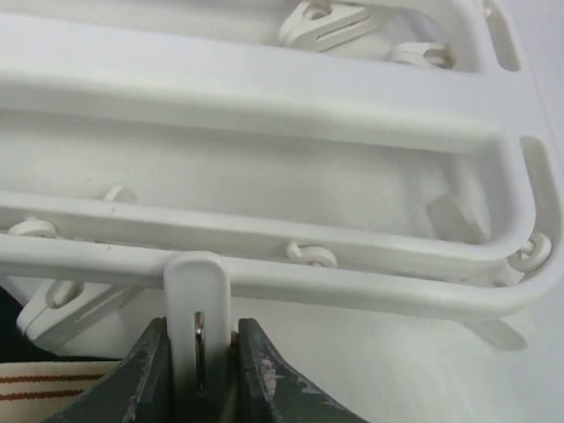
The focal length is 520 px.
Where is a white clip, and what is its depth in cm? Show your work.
Pixel: (324, 24)
Endpoints: (284, 22), (370, 32)
Size in the image = sqrt((370 - 284)^2 + (32 - 22)^2) = 87 px
Physical size: about 3.3 cm
Depth = focal length * physical size / size in the image = 520 * 3.3 / 87 = 19.7 cm
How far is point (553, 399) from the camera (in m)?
0.169
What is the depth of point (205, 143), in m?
0.181
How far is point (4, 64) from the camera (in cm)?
14.1
